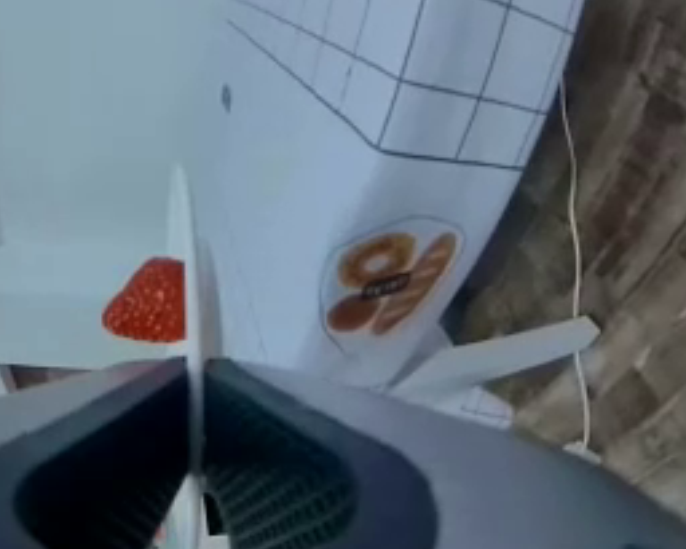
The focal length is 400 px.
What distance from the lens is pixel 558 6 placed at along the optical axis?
25.5 centimetres

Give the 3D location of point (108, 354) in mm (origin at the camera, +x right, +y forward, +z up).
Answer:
(-713, 1171, -292)

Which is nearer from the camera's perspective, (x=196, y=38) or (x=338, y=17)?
(x=338, y=17)

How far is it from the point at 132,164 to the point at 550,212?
1014 mm

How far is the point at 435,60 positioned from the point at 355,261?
0.162 metres

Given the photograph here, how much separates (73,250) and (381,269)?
103.5 cm

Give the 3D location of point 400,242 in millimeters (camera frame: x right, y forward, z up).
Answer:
(46, 341, 25)

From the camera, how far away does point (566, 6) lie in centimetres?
25.9

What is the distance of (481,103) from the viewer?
0.918 feet

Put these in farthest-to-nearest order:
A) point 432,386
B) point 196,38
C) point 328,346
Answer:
point 196,38 > point 432,386 > point 328,346

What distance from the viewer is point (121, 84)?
29.10 inches

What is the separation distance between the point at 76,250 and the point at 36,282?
0.160 meters

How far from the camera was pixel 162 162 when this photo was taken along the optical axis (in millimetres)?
931

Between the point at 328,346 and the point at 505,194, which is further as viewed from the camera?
the point at 328,346

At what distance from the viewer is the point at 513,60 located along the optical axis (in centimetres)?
26.7

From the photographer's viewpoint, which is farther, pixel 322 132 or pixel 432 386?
pixel 432 386

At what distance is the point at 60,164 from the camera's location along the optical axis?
818 millimetres

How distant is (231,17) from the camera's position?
62.2 centimetres

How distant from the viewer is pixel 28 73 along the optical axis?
24.56 inches

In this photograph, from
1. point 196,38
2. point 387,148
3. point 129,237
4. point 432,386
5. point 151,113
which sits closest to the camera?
point 387,148

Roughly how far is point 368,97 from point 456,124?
65 mm

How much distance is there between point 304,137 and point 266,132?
0.118 meters

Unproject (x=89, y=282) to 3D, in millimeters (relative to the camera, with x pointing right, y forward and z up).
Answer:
(-674, 979, -54)
